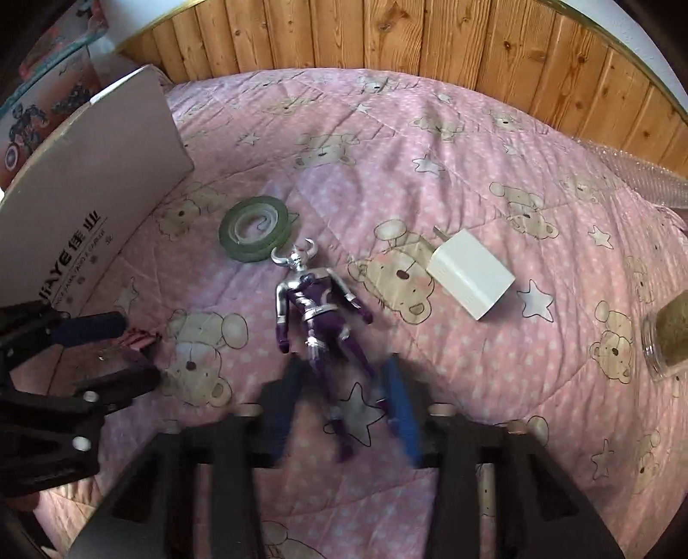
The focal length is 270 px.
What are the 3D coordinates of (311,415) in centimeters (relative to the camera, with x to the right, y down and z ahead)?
(-1.5, 5.7, 11.3)

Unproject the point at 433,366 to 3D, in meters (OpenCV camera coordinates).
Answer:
(0.044, 0.037, 0.121)

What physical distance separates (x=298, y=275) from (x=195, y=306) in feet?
0.22

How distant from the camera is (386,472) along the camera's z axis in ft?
0.33

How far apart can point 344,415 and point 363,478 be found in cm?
3.2

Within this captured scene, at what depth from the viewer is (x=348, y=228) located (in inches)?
6.36

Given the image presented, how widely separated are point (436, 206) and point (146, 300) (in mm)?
210

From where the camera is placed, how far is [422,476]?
97mm

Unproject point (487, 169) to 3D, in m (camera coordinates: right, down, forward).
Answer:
(0.127, -0.109, 0.192)

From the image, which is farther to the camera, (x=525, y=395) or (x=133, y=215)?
(x=133, y=215)

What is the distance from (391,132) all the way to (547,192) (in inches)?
6.34

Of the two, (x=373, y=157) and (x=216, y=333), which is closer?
(x=216, y=333)

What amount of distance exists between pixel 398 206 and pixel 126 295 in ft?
0.68

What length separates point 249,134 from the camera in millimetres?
228

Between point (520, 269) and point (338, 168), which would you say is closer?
point (520, 269)

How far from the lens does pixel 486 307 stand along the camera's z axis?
0.12 meters

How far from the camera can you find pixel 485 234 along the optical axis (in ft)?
0.52

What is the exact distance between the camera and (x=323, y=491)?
96mm

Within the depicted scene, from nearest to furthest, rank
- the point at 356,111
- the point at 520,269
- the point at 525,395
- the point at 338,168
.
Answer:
1. the point at 525,395
2. the point at 520,269
3. the point at 338,168
4. the point at 356,111

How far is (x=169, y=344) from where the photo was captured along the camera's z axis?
13.0 cm

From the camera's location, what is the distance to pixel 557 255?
5.88 inches

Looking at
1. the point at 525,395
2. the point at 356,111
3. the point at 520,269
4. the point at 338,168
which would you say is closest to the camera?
the point at 525,395

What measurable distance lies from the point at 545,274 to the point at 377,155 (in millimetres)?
160
